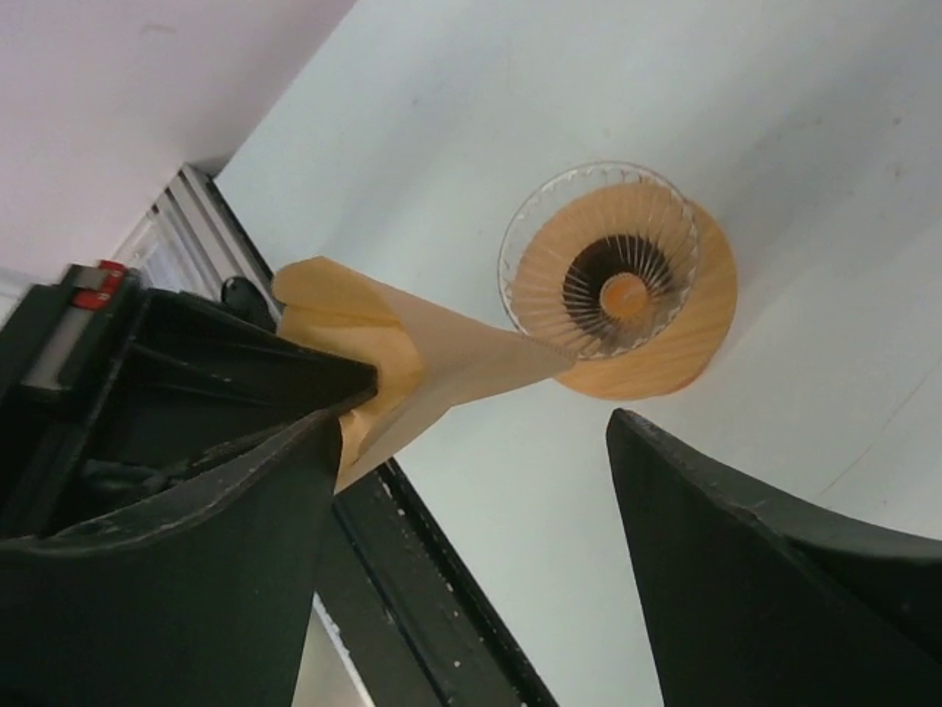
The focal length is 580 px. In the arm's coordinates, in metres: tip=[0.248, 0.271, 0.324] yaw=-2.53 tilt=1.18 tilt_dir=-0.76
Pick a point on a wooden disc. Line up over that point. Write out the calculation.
Wooden disc: pixel (663, 367)
Going straight down, the gripper lands at: (664, 473)
Error right in the picture ≈ 0.025 m
Error up in the picture ≈ 0.046 m
Picture right, in the arm's axes = (cos(yaw), sin(yaw)) = (cos(-2.53), sin(-2.53)) = (-0.819, -0.574)
Picture up, in the arm's axes = (-sin(yaw), cos(yaw)) = (0.574, -0.819)
Move = error right * picture right + error up * picture up = 0.025 * (-0.819, -0.574) + 0.046 * (0.574, -0.819) = (0.006, -0.052) m
Goal = tip + move = (0.248, 0.271) + (0.006, -0.052) = (0.254, 0.219) m
Length of the move = sqrt(0.006^2 + (-0.052)^2) = 0.052 m
Lined up already (within 0.02 m)? 0.052 >= 0.02, so no
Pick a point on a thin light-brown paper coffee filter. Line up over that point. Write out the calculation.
Thin light-brown paper coffee filter: pixel (439, 360)
Going straight down, the gripper lands at: (664, 473)
Error right in the picture ≈ -0.009 m
Error up in the picture ≈ 0.016 m
Picture right, in the arm's axes = (cos(yaw), sin(yaw)) = (cos(-2.53), sin(-2.53)) = (-0.819, -0.574)
Picture up, in the arm's axes = (-sin(yaw), cos(yaw)) = (0.574, -0.819)
Move = error right * picture right + error up * picture up = -0.009 * (-0.819, -0.574) + 0.016 * (0.574, -0.819) = (0.017, -0.008) m
Goal = tip + move = (0.248, 0.271) + (0.017, -0.008) = (0.265, 0.263) m
Length of the move = sqrt(0.017^2 + (-0.008)^2) = 0.019 m
Lined up already (within 0.02 m)? 0.019 < 0.02, so yes
